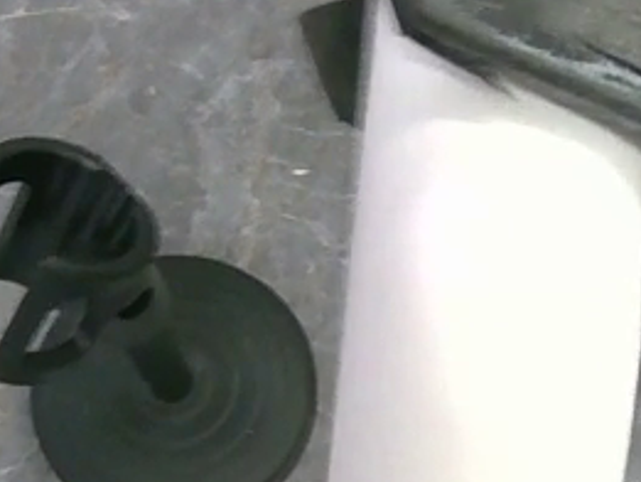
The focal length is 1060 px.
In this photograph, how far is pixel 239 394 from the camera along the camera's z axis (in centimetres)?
42.4

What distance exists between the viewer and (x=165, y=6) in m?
0.505

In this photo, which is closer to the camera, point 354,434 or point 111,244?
point 354,434

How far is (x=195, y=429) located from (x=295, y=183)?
120mm

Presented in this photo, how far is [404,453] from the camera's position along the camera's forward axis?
0.347 ft

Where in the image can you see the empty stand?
(146, 387)

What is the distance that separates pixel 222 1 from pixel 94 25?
57mm

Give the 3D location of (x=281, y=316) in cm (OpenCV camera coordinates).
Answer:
(-1.5, 3.1, 44.0)

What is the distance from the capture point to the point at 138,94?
489 mm

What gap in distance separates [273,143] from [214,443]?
0.139 metres

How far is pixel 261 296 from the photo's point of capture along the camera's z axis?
443mm

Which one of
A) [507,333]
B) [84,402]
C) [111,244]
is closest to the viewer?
[507,333]

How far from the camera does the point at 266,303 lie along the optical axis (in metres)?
0.441

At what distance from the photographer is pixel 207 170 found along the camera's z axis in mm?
477

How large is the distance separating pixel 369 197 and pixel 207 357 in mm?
323

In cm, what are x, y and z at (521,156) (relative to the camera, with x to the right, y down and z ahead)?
(2.0, -0.8, 10.4)

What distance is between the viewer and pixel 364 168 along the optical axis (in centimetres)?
11.4
